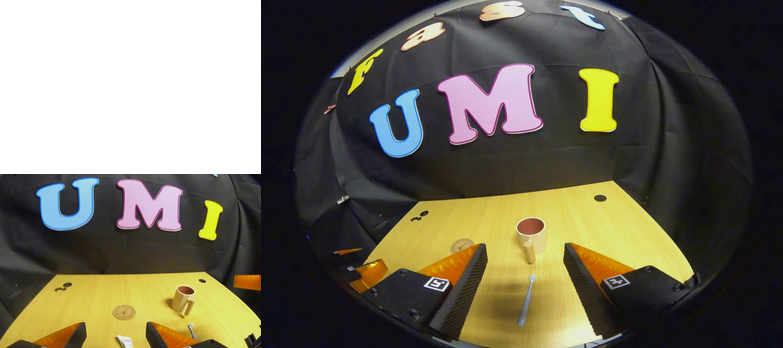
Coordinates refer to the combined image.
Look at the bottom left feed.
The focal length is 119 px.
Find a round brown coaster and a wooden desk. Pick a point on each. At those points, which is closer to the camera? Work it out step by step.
Round brown coaster: pixel (124, 312), depth ≈ 43.8 cm
Wooden desk: pixel (101, 295), depth ≈ 54.7 cm
Depths: 43.8 < 54.7
Answer: round brown coaster
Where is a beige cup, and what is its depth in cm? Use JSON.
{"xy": [183, 300], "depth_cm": 38.6}
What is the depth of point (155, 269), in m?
0.72
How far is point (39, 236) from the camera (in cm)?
54.0
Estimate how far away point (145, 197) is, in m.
0.46
